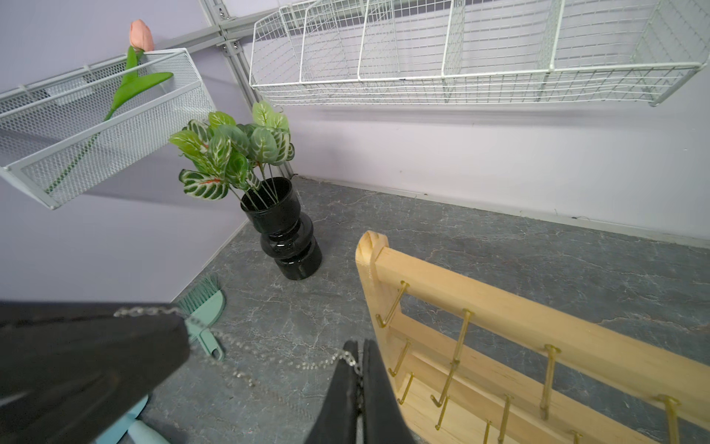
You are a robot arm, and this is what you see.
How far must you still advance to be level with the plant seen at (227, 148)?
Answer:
~28.7 centimetres
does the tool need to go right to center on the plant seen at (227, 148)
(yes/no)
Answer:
No
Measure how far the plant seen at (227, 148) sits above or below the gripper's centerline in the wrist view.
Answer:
Up: 1.1 centimetres
